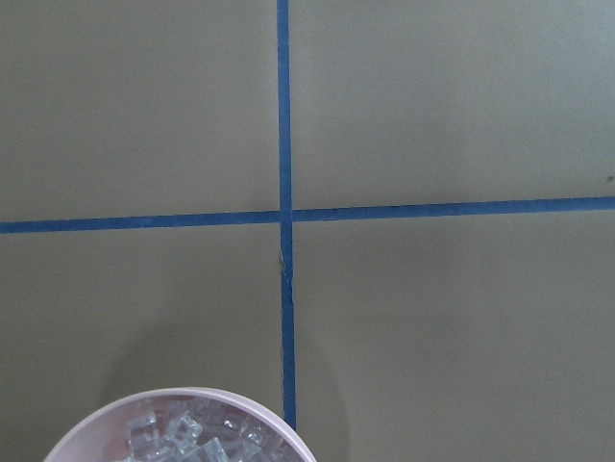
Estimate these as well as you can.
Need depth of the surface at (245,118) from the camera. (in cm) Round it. 39
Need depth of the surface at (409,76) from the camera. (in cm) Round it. 38
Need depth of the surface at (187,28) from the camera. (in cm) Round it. 40
